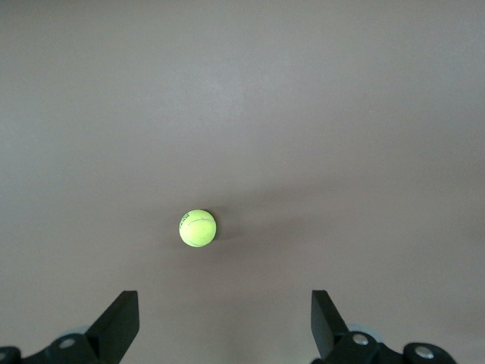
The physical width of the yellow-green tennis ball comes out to 6 centimeters.
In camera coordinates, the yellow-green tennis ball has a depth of 50 centimeters.
